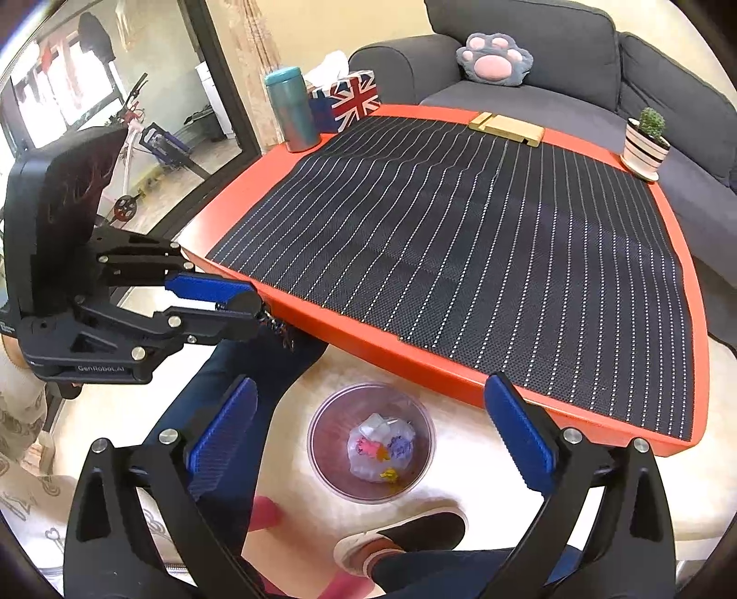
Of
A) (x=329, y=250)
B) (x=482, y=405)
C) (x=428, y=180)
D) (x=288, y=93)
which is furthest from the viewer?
(x=288, y=93)

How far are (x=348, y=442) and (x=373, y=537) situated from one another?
225 mm

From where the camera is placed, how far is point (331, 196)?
1.121ft

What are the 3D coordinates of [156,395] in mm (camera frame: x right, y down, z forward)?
(-781, 355, 789)

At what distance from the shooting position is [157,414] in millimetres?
744

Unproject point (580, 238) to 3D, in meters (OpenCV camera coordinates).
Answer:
(0.228, -0.064, 0.238)

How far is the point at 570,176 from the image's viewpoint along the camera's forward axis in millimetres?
304

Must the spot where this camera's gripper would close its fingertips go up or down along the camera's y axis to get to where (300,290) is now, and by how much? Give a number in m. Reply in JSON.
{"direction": "up", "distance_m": 0.044}

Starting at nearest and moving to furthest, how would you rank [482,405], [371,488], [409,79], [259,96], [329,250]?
1. [482,405]
2. [329,250]
3. [371,488]
4. [409,79]
5. [259,96]

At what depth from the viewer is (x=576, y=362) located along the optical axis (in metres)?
0.173

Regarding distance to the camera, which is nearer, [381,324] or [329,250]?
[381,324]

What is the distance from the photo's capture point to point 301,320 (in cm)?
26.1

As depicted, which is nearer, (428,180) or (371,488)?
(428,180)

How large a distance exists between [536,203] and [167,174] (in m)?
2.923

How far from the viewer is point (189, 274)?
5.89 inches

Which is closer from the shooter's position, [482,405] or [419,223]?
[482,405]

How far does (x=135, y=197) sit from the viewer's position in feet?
3.891

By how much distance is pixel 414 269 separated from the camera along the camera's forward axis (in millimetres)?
251

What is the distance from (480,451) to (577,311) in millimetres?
486

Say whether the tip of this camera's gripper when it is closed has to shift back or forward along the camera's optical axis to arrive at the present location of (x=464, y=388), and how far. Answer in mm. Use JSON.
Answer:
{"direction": "forward", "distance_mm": 64}

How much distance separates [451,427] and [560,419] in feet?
1.576

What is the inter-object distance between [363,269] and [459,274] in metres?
0.086

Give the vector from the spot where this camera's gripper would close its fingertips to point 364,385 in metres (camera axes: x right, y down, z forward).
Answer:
(-0.007, 0.112, 0.343)

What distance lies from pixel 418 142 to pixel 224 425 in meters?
0.451

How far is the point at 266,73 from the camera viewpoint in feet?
3.365

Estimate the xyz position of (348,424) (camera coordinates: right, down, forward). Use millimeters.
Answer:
(-41, 265, 560)

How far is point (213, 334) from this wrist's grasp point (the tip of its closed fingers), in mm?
83
